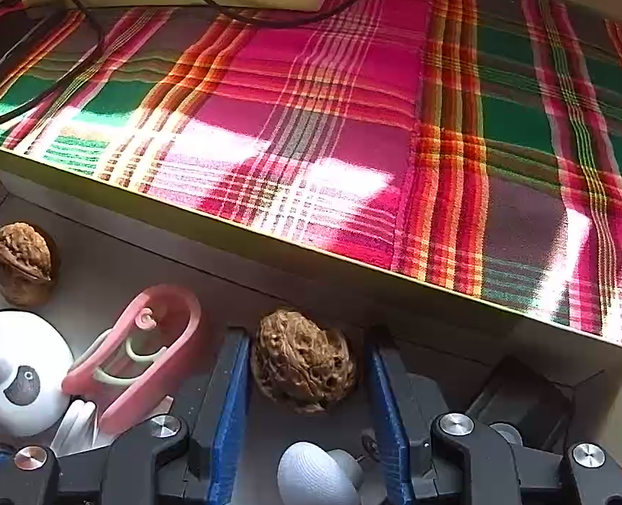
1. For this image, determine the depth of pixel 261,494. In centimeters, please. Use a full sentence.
Pixel 261,494 lies at roughly 11.1 centimeters from the camera.
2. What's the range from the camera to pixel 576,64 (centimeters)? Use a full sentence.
From where the picture was taken, pixel 576,64 is about 22.8 centimeters away.
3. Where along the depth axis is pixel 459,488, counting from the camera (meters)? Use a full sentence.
From where the picture was taken, pixel 459,488 is about 0.067 meters away.
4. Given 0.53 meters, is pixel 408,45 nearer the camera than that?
Yes.
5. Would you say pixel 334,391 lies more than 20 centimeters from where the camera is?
No.
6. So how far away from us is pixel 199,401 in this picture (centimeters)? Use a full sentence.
In camera coordinates, pixel 199,401 has a depth of 9.0 centimeters.
